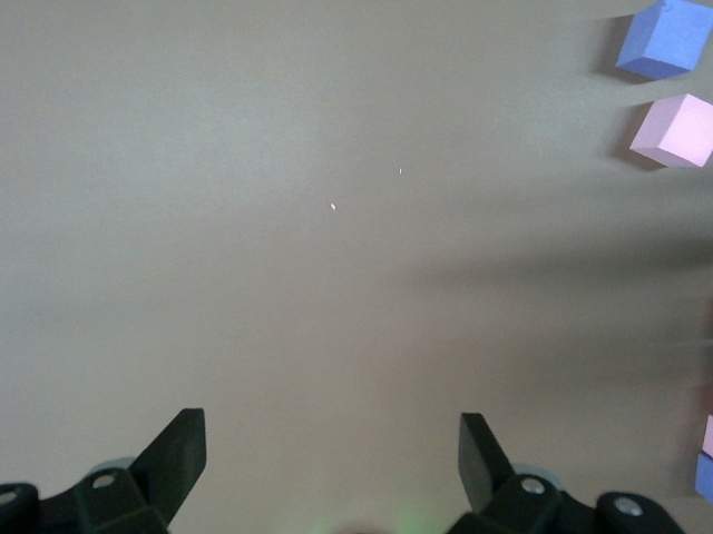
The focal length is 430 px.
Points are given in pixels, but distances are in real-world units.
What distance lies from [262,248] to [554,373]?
457 millimetres

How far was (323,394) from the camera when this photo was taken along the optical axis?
645mm

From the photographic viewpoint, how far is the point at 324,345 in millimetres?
627

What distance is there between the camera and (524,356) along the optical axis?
0.62 metres

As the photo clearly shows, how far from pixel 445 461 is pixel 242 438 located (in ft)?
1.04

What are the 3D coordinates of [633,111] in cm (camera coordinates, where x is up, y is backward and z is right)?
(20.3, -54.3, 34.7)

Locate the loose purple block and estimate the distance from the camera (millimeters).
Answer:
[665,38], 471 millimeters

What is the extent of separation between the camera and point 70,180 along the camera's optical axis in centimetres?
57.8

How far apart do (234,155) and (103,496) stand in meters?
0.52

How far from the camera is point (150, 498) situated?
118 mm

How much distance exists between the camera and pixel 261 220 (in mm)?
586

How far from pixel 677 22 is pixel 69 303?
843mm

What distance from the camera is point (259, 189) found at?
576 mm

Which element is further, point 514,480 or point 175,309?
point 175,309

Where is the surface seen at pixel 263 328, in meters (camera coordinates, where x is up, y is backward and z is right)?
(-0.082, -0.623, -0.139)

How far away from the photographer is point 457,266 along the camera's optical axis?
0.59 m

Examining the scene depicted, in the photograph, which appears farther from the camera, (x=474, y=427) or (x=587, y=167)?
(x=587, y=167)

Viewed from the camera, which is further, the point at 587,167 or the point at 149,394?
the point at 149,394
